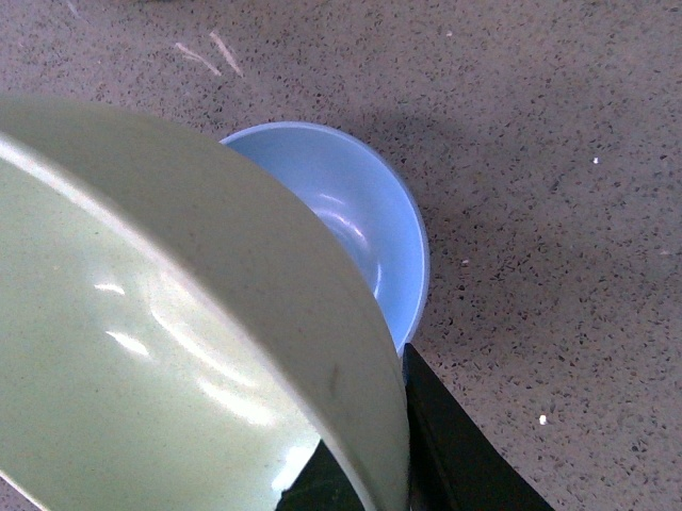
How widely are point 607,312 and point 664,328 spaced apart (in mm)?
26

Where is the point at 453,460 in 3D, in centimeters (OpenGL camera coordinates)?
(1.7, -3.1, -6.5)

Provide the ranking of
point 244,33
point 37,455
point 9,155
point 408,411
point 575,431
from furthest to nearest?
point 244,33 > point 575,431 > point 37,455 > point 408,411 > point 9,155

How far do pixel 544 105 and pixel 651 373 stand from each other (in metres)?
0.144

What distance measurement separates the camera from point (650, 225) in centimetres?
20.8

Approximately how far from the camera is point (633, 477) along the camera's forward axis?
203 millimetres

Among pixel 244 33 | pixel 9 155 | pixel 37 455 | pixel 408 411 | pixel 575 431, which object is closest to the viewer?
pixel 9 155

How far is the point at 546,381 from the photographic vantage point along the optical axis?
8.39 inches

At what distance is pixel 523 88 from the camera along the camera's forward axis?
0.223 meters

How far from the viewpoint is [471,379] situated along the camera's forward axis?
22.1cm

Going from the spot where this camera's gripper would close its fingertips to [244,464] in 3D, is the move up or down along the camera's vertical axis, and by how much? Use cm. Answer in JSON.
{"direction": "down", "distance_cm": 4.3}

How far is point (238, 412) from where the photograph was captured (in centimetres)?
13.9

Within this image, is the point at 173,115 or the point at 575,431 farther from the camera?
the point at 173,115

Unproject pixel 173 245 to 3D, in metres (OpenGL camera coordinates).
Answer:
(-0.021, 0.002, -0.052)

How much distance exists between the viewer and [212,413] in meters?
0.140

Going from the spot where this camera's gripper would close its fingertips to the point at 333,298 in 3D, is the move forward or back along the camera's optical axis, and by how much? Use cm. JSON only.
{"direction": "back", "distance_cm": 2.9}

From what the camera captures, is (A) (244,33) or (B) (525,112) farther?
(A) (244,33)

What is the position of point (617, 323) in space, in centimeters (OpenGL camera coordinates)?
(13.7, -3.1, -20.8)

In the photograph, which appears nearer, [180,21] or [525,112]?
[525,112]

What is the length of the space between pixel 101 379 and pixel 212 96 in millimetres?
184

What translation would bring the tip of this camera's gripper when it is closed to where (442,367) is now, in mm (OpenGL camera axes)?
(45, -34, -123)

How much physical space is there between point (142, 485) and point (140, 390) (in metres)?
0.030

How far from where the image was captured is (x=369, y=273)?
22.9 centimetres

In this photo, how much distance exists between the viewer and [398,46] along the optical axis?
9.35 inches

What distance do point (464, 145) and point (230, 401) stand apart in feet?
0.569

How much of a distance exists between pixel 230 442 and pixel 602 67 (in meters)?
0.246

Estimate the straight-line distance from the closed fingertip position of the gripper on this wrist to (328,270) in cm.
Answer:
3.4
